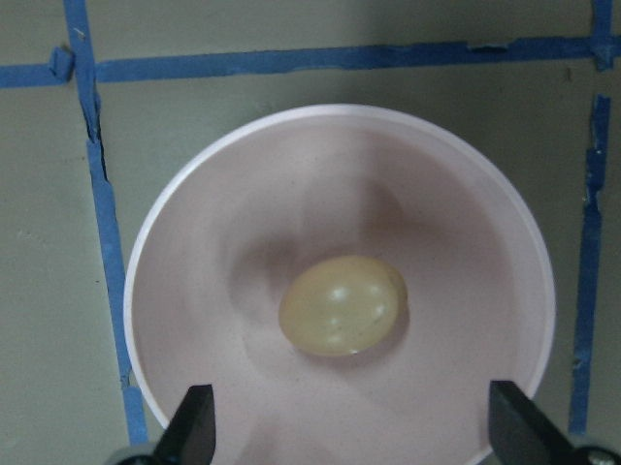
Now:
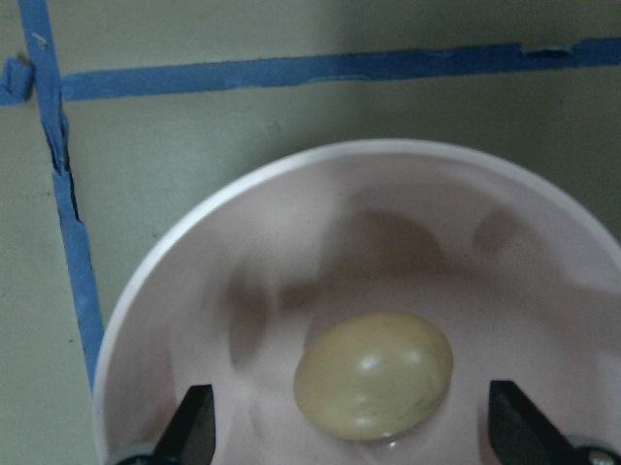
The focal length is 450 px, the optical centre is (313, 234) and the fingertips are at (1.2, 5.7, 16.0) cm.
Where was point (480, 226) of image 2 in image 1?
[429, 186]
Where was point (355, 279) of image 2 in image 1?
[332, 232]
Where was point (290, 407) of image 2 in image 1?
[277, 337]
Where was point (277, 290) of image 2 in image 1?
[268, 238]
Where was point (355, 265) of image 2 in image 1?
[332, 221]
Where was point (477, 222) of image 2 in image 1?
[427, 182]
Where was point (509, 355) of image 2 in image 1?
[454, 294]
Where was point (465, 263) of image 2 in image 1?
[419, 219]
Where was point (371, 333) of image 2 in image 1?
[340, 269]
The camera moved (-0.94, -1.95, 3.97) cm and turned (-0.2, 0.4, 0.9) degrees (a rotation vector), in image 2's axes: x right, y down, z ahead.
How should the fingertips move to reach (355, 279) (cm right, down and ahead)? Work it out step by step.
Match in image 1: (332, 232)
Lens distortion: small
With the camera's turn undone = (332, 232) rotated by (0.2, -0.4, -0.9) degrees = (329, 230)
Disparity in y = 230 - 279 = -49 px
Pixels from centre = 230 - 234 = -4 px
Depth = (focal length * move down - pixels from centre * move ahead) / disparity = (450 * (-1.95) - (-4) * 3.97) / (-49) = (-877.5 - (-15.88)) / (-49) = -861.62 / (-49) = 17.6 cm
Right of the camera = (x - centre x) * depth / focal length = (355 - 313) * 17.6 / 450 = 1.6 cm
Down from the camera = (y - centre y) * depth / focal length = (279 - 234) * 17.6 / 450 = 1.8 cm
From the fingertips = (right, down, depth) - fingertips = (1.6, 1.8, 17.6) - (1.2, 5.7, 16.0) = (0.4, -3.9, 1.6) cm
Between the fingers? no
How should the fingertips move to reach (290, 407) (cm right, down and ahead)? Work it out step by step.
Match in image 1: (277, 337)
Lens distortion: small
With the camera's turn undone = (277, 337) rotated by (0.2, -0.4, -0.9) degrees = (275, 336)
Disparity in y = 336 - 407 = -71 px
Pixels from centre = 336 - 234 = 102 px
Depth = (focal length * move down - pixels from centre * move ahead) / disparity = (450 * (-1.95) - 102 * 3.97) / (-71) = (-877.5 - 404.94) / (-71) = -1282.44 / (-71) = 18.1 cm
Right of the camera = (x - centre x) * depth / focal length = (290 - 313) * 18.1 / 450 = -0.9 cm
Down from the camera = (y - centre y) * depth / focal length = (407 - 234) * 18.1 / 450 = 7.0 cm
From the fingertips = (right, down, depth) - fingertips = (-0.9, 7.0, 18.1) - (1.2, 5.7, 16.0) = (-2.1, 1.3, 2.1) cm
Between the fingers? no
